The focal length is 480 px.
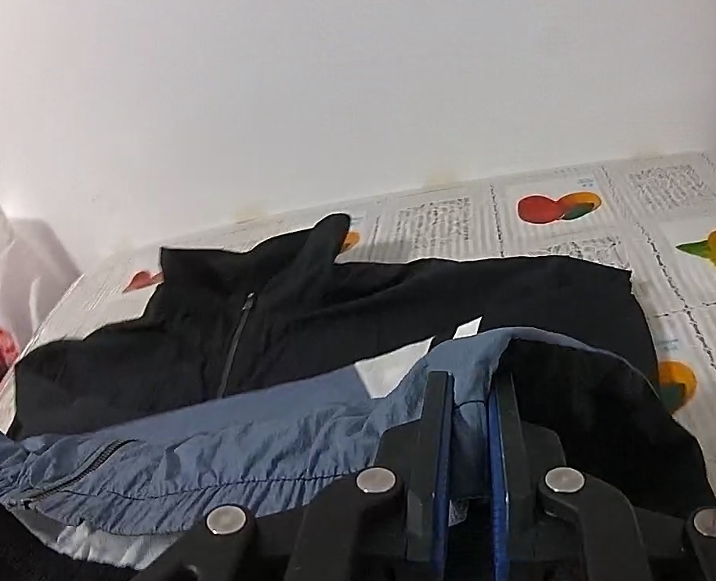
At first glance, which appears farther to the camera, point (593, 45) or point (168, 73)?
point (168, 73)

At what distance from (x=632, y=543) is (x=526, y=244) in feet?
1.231

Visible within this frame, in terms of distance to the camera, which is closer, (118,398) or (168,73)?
(118,398)

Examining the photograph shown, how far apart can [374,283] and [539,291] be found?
13.9 centimetres

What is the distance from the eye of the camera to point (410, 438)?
9.8 centimetres

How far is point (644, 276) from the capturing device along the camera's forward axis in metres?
0.325

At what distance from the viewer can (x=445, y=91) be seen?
49.2 cm

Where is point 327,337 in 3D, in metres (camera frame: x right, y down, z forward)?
(-0.026, 0.038, 0.391)

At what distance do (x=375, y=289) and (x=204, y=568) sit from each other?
344 mm

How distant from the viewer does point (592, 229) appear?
391mm

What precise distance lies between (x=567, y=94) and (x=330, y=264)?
31.7 centimetres

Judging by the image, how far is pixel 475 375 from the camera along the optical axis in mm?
118

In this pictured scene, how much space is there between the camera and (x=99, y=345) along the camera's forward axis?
0.474m

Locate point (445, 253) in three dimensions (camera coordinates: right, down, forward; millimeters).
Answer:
(80, -34, 437)

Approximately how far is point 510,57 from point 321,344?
0.352 meters

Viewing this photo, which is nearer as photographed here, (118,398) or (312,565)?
(312,565)

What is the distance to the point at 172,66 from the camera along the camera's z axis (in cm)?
52.4

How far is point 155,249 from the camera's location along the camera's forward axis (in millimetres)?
650

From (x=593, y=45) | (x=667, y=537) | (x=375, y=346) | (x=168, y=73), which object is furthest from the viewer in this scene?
(x=168, y=73)

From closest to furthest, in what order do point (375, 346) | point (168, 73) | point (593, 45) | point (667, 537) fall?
point (667, 537)
point (375, 346)
point (593, 45)
point (168, 73)

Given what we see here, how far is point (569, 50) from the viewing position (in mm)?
435

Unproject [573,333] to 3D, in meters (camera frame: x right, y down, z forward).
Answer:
(0.134, 0.028, 0.282)

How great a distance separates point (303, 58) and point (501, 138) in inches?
9.61
